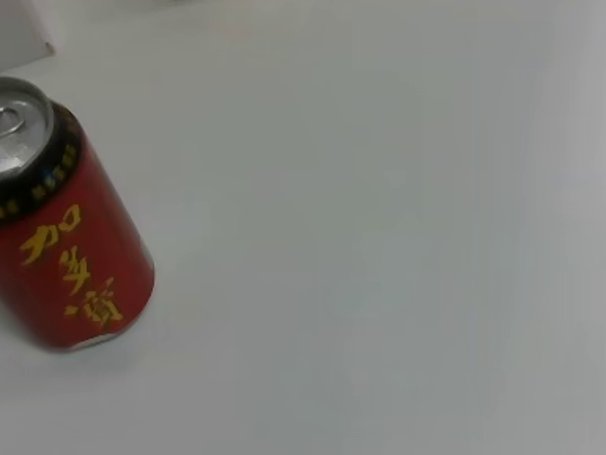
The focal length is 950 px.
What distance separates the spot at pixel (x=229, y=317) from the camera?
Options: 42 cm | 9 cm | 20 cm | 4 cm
42 cm
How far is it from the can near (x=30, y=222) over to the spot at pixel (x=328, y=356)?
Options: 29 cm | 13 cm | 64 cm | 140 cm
13 cm
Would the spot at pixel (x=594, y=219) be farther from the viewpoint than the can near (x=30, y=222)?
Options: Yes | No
Yes
